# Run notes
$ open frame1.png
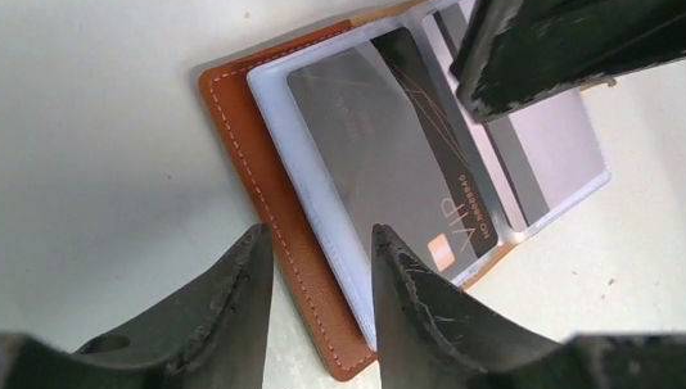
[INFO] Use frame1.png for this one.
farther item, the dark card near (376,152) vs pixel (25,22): the dark card near (376,152)
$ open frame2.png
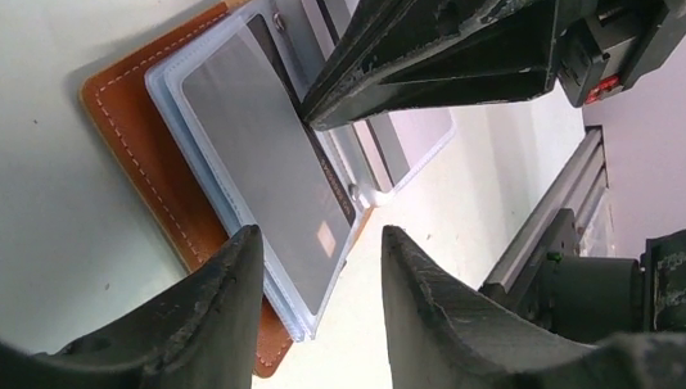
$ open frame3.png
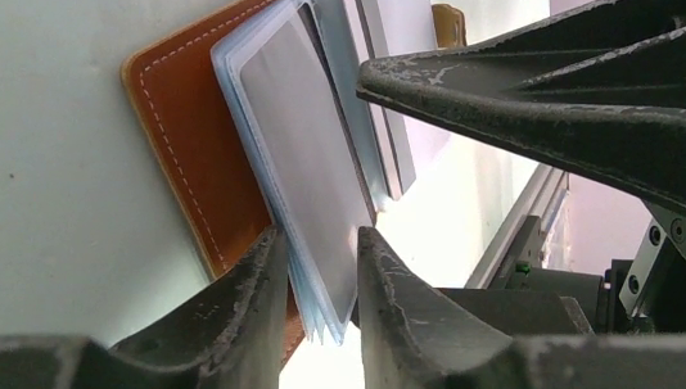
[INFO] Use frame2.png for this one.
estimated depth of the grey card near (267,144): 16.8 centimeters
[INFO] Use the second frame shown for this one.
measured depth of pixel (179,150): 14.9 centimeters
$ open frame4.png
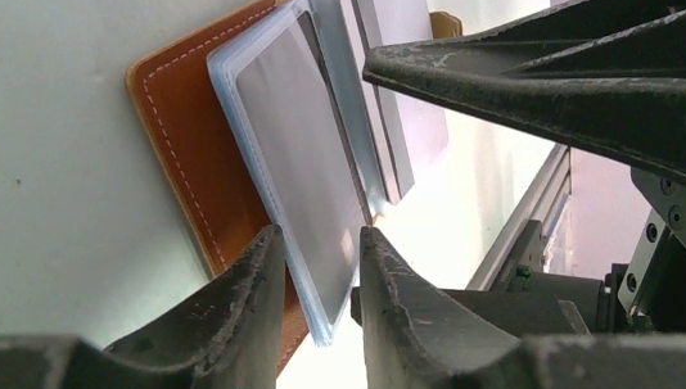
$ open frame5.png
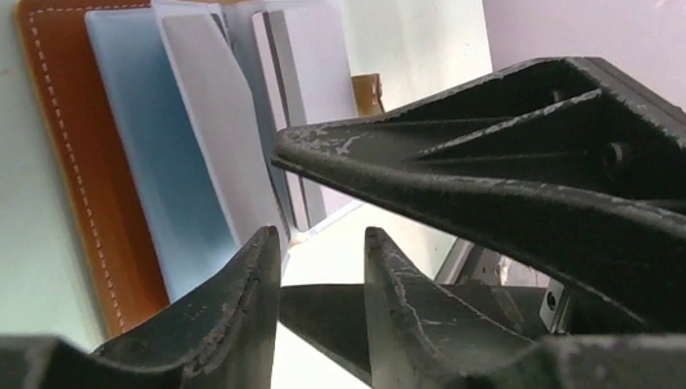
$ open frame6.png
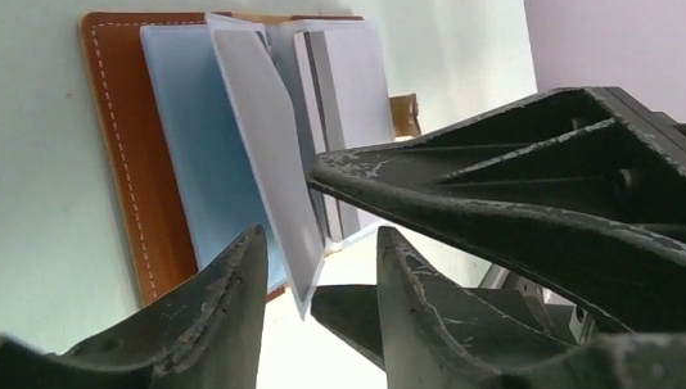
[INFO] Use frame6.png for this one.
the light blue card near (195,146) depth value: 17.5 centimeters
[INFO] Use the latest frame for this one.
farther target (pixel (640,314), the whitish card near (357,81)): the whitish card near (357,81)
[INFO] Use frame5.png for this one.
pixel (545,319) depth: 18.3 centimeters
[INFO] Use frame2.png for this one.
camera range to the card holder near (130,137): 13.7 centimeters
